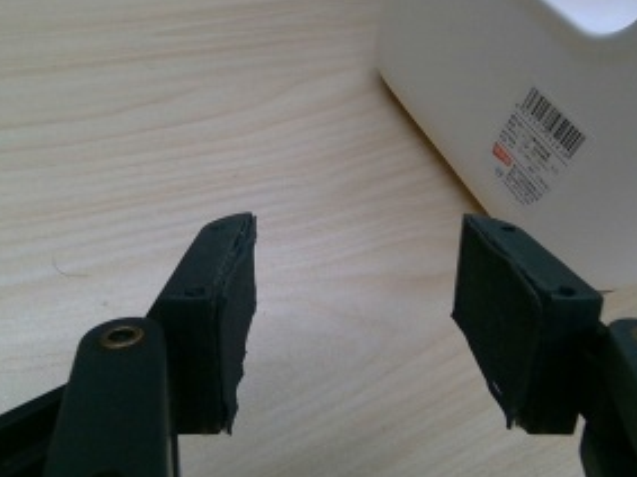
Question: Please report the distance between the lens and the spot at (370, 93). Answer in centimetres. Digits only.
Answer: 24

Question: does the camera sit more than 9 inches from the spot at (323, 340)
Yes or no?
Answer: no

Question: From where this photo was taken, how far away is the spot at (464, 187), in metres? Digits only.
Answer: 0.21

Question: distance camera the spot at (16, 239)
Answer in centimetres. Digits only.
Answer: 17

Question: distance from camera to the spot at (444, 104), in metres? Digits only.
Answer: 0.19

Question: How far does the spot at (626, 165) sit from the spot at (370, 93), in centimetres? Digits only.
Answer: 13

